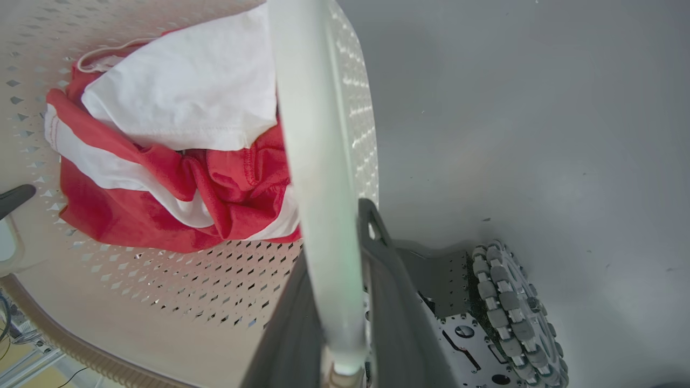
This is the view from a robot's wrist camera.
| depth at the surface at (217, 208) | 21 cm |
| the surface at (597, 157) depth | 38 cm |
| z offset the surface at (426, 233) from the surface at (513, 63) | 17 cm |
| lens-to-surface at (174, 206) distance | 21 cm |
